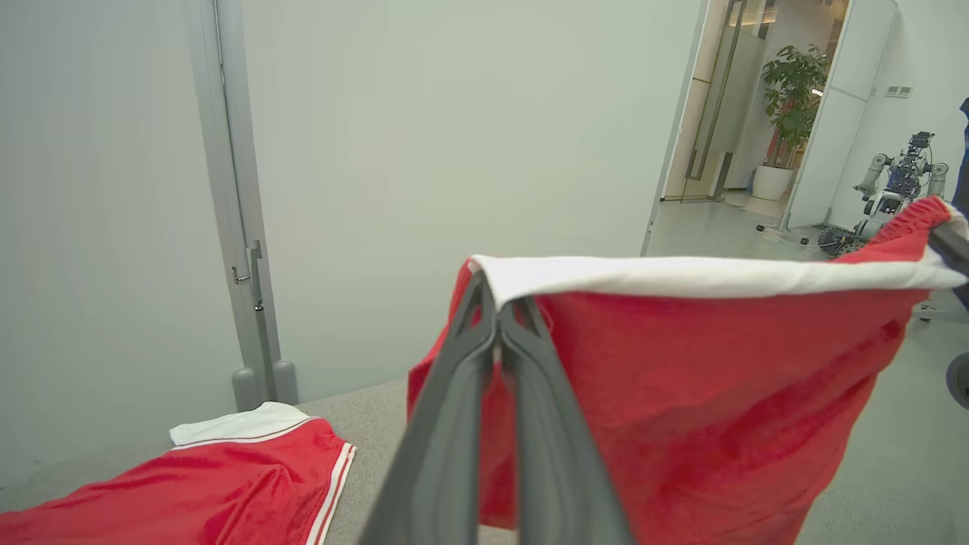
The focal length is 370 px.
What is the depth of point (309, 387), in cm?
76.3
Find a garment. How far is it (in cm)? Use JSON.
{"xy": [244, 487], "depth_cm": 32.3}
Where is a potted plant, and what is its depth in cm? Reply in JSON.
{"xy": [796, 73], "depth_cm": 372.1}
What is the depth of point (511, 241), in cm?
84.8
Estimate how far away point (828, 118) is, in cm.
263.1
